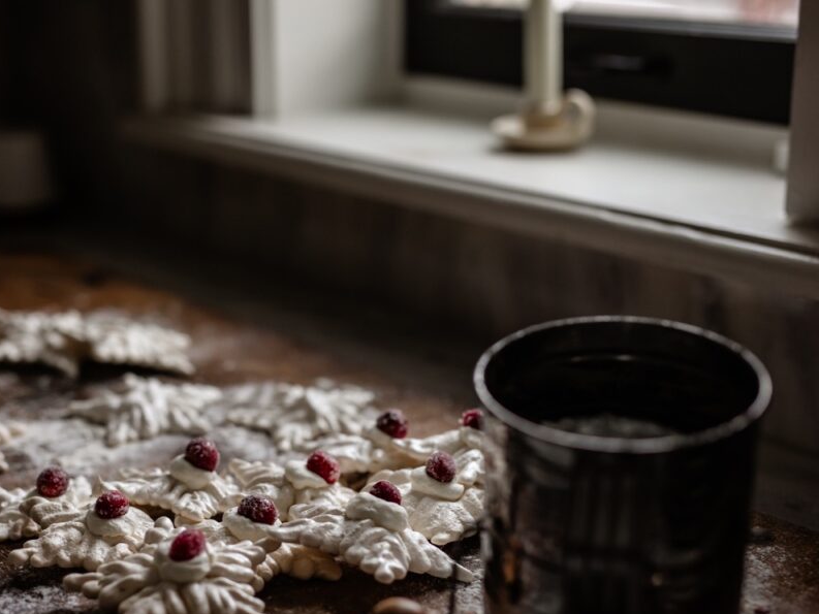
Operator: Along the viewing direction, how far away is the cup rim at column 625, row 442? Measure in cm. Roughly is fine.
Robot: 73 cm, roughly.
